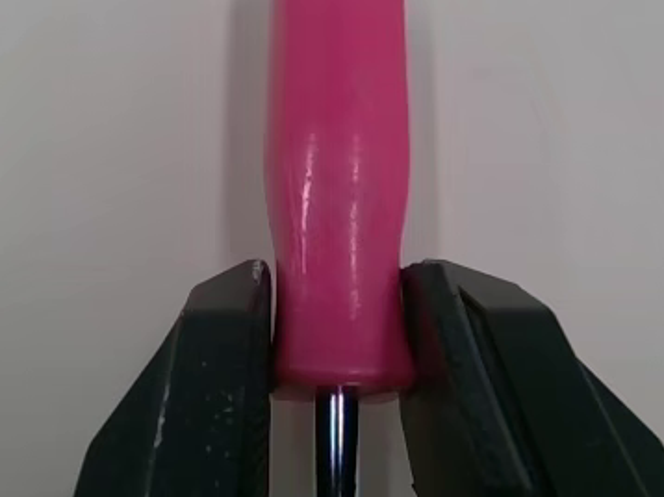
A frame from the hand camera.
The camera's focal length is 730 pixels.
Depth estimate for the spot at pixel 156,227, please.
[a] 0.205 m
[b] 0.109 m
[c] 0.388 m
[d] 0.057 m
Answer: [b]
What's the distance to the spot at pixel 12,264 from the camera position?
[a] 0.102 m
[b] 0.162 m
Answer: [a]
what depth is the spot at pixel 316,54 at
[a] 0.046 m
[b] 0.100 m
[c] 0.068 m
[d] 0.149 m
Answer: [b]
